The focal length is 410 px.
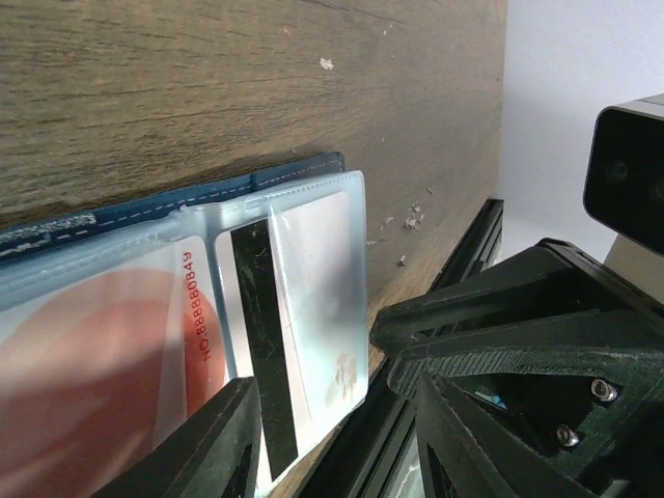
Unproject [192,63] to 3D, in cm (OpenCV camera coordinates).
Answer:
(-3.5, -4.5, 9.7)

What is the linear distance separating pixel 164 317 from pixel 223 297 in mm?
18

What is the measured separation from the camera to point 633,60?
50.3 centimetres

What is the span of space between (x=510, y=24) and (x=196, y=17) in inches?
22.88

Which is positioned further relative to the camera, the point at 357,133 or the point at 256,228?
the point at 357,133

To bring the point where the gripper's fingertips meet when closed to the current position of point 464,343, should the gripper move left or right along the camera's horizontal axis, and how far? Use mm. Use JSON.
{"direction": "right", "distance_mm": 38}

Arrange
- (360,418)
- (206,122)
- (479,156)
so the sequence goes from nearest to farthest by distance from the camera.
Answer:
(206,122) → (360,418) → (479,156)

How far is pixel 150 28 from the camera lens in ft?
0.284

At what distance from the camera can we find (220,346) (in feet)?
0.323

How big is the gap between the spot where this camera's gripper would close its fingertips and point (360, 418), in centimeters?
15.8

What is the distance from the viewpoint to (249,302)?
0.350ft

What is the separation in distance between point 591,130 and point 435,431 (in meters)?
0.605

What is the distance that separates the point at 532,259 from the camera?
6.28 inches

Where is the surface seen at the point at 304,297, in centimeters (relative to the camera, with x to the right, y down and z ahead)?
(-1.0, 1.4, 12.9)

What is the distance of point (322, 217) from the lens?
0.128 meters

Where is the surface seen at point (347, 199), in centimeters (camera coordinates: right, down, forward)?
(0.4, -1.8, 14.0)

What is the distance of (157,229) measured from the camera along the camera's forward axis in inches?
3.22

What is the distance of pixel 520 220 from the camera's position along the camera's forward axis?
0.636 meters

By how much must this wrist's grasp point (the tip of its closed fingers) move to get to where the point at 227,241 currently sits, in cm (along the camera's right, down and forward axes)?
(-2.7, -3.7, 0.3)

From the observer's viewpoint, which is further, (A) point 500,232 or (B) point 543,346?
(A) point 500,232

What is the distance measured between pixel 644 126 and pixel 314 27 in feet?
0.366

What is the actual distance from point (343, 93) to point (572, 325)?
118 millimetres

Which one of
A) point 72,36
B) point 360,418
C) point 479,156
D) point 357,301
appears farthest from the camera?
point 479,156

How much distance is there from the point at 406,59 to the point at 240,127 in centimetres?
14.3

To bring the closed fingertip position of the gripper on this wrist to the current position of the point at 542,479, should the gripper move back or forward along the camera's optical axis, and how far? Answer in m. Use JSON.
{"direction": "back", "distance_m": 0.043}

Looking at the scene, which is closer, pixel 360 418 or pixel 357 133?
pixel 357 133

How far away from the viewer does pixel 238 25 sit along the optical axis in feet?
0.357
